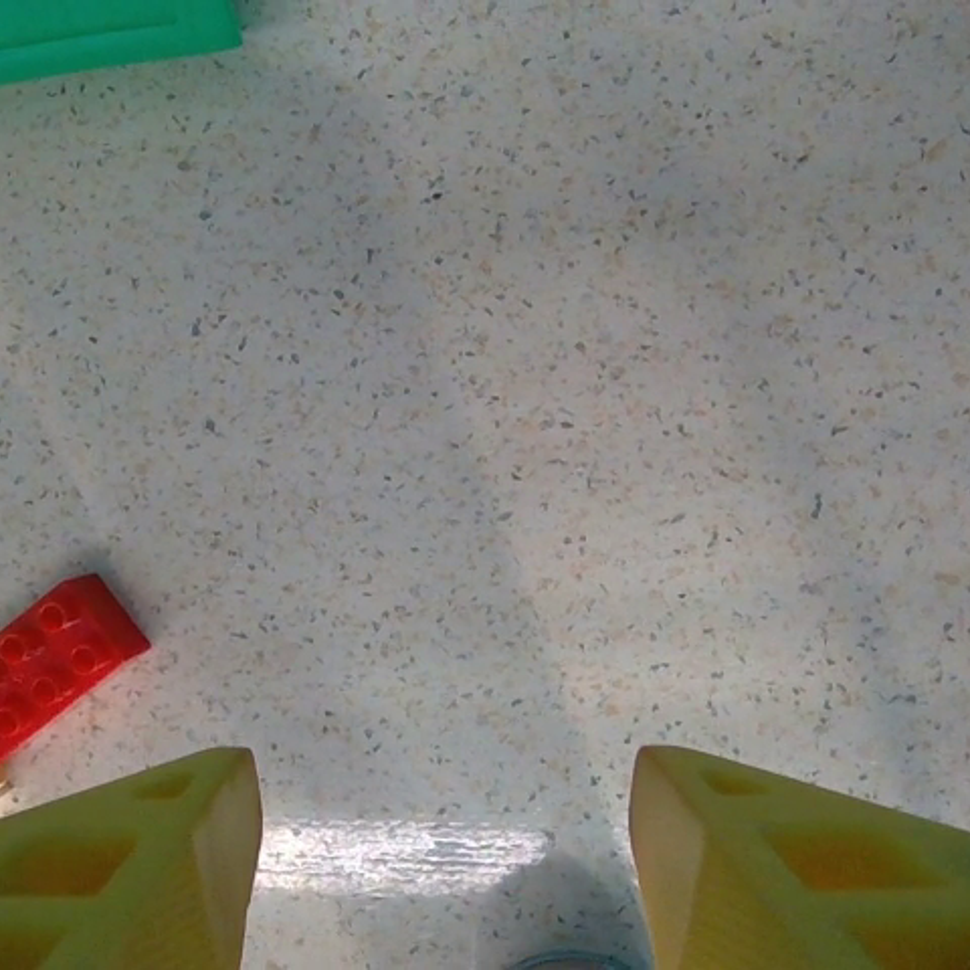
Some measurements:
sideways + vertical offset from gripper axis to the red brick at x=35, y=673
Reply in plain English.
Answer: The in-plane displacement from the gripper axis to the red brick at x=35, y=673 amounts to 4.9 in left and 3.3 in down.
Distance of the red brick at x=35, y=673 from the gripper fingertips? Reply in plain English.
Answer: The gap between the jaw tips and the red brick at x=35, y=673 is about 7.7 in.
